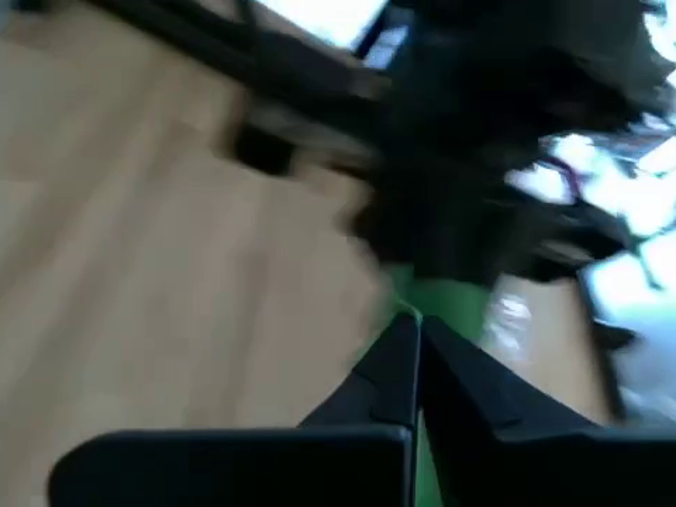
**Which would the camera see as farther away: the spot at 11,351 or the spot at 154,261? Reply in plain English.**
The spot at 154,261 is further away.

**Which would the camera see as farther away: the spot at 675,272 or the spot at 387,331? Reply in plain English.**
The spot at 675,272 is further away.

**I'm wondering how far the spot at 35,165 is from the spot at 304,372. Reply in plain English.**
Close to 24.9 cm.

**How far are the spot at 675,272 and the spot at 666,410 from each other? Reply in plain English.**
Best guess: 326.6 cm.

